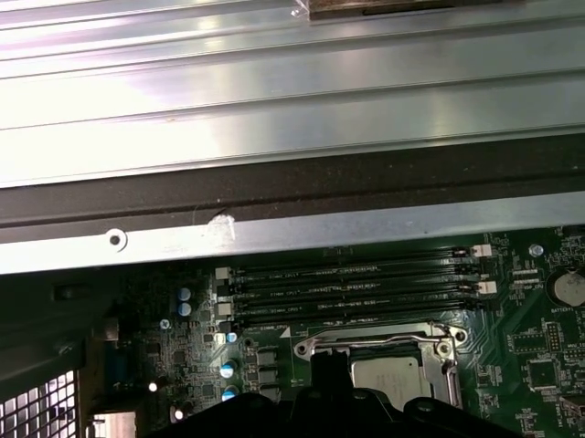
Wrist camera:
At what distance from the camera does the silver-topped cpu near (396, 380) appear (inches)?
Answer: 8.1in
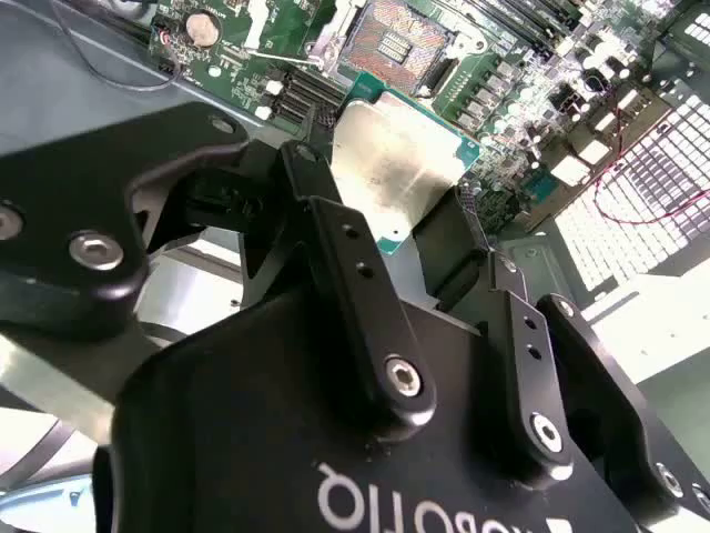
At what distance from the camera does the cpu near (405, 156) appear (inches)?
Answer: 5.9in
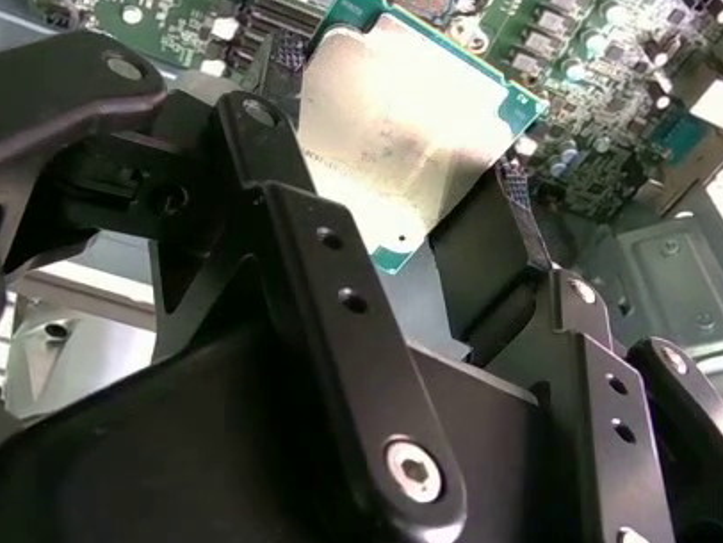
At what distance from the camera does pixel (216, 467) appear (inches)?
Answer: 2.6in
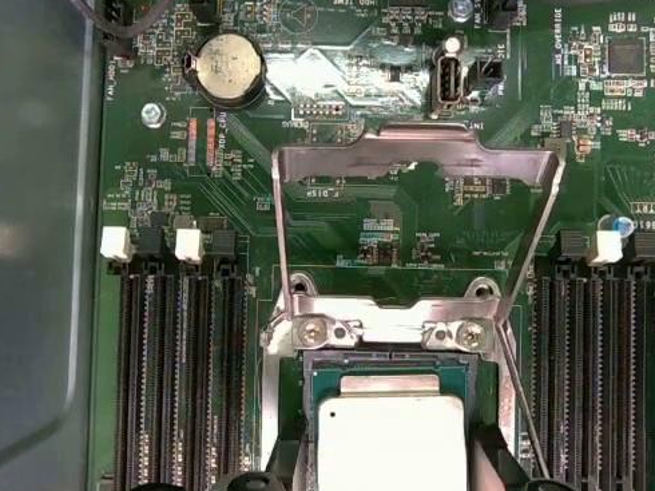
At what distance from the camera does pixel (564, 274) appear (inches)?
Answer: 5.8in
